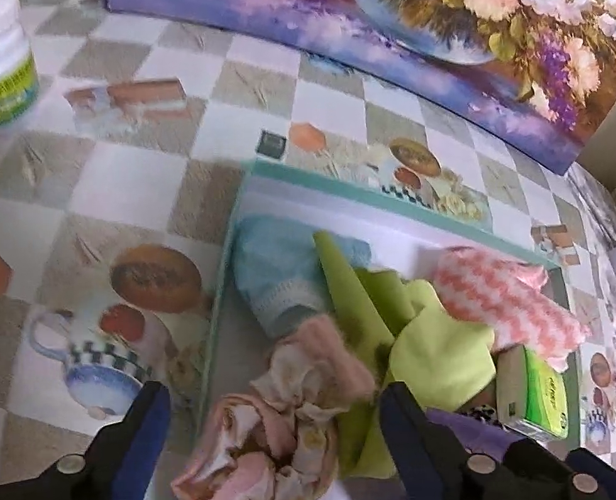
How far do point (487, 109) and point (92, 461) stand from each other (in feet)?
1.524

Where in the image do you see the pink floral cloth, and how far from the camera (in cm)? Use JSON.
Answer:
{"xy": [274, 434], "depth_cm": 14.6}

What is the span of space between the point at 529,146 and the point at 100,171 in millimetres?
468

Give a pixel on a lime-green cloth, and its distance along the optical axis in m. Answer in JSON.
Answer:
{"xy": [437, 353], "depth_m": 0.183}

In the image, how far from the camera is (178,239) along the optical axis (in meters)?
0.220

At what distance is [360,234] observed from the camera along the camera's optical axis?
0.264 m

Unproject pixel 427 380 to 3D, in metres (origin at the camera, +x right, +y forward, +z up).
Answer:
(0.059, 0.173, -0.061)

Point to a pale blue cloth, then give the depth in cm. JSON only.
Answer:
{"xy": [280, 278], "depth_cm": 19.1}

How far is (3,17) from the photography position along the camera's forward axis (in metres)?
0.138

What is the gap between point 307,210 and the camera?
0.837ft

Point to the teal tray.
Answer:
(210, 353)

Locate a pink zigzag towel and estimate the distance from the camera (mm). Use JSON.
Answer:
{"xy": [506, 297], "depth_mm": 222}

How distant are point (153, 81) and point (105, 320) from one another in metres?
0.194

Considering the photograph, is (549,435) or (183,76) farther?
(183,76)

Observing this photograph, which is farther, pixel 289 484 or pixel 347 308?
pixel 347 308

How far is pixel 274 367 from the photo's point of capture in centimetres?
15.4

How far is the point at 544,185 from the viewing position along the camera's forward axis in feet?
1.348

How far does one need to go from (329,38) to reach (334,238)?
23.8 centimetres

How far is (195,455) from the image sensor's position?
0.440 ft

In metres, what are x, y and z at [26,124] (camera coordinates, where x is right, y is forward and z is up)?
(-0.201, 0.216, 0.099)

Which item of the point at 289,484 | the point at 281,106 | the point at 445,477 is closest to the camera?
the point at 445,477

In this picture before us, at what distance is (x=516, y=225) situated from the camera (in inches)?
13.66
